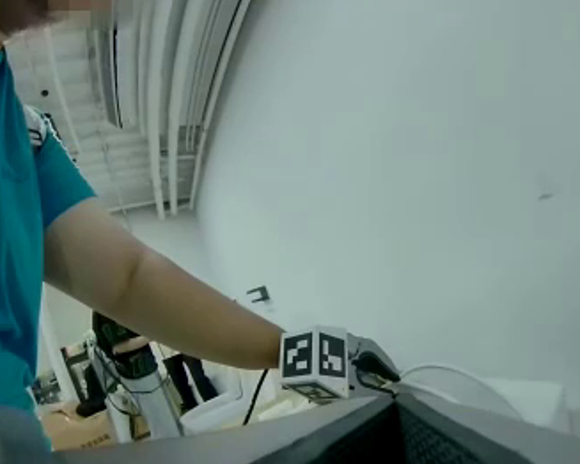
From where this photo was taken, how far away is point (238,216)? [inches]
It's 79.2in away.
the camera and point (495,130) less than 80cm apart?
Yep
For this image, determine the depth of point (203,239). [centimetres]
Approximately 372.7cm.
